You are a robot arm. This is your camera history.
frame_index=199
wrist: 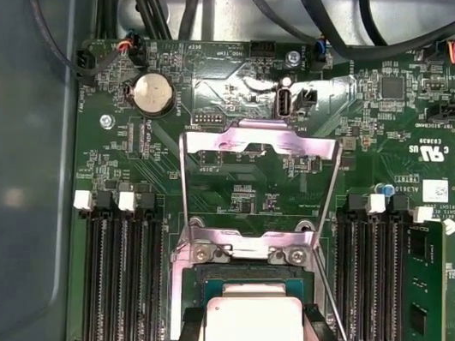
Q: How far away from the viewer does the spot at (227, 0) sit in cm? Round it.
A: 19
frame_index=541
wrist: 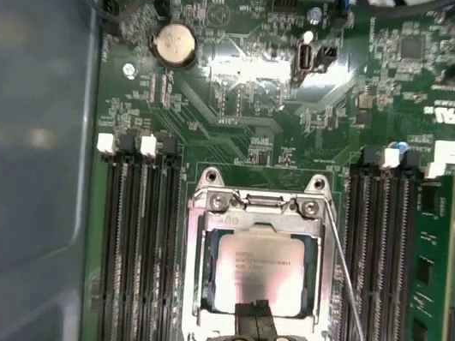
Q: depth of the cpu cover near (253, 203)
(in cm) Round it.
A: 17
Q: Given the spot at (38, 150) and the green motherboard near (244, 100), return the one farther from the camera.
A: green motherboard near (244, 100)
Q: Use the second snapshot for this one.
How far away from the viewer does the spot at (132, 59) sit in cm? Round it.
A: 18
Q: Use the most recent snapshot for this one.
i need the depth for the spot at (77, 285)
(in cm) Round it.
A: 17
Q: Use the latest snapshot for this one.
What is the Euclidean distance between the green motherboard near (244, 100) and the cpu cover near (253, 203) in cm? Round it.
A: 5
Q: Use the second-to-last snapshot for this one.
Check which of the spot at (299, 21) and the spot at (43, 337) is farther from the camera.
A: spot at (299, 21)
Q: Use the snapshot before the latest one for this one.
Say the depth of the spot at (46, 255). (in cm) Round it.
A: 15
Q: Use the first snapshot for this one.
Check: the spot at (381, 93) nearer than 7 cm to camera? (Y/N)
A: N
